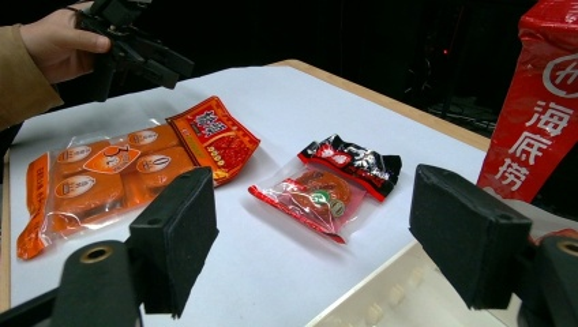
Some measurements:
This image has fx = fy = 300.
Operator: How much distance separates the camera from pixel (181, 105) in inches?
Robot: 20.0 inches
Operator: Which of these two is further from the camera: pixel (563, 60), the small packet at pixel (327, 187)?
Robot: The small packet at pixel (327, 187)
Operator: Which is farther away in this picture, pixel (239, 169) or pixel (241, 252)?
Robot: Pixel (239, 169)
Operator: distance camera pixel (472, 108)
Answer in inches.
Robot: 74.9 inches
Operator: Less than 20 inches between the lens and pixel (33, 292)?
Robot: Yes
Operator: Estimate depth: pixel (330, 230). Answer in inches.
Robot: 10.7 inches
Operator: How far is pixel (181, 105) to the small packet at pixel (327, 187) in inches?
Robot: 12.8 inches
